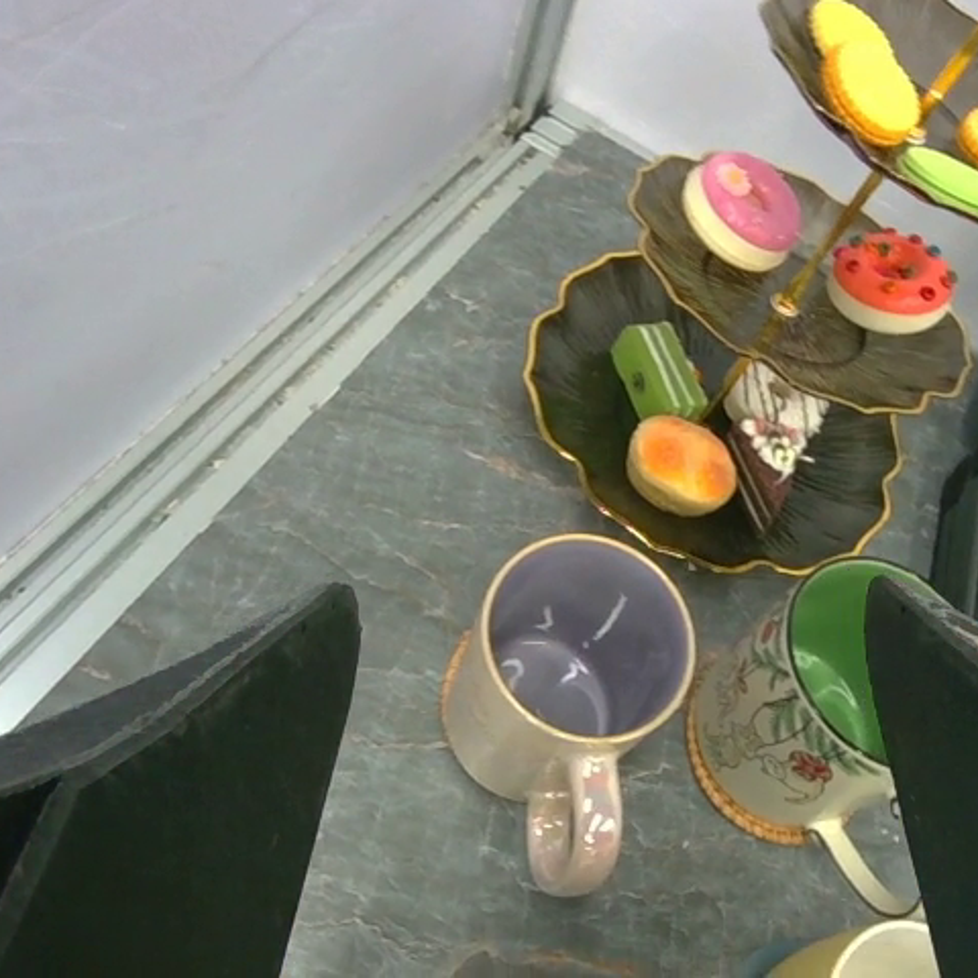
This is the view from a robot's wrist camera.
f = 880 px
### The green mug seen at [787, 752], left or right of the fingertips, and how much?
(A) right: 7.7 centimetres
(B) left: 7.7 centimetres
A

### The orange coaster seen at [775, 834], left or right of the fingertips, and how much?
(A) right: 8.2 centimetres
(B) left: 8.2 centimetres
A

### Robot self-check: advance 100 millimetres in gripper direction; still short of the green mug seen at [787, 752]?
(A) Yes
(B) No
B

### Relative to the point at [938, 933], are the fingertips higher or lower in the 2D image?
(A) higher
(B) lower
A

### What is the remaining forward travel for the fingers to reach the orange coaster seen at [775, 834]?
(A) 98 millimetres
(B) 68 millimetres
B

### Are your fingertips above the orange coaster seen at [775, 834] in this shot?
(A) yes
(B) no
A

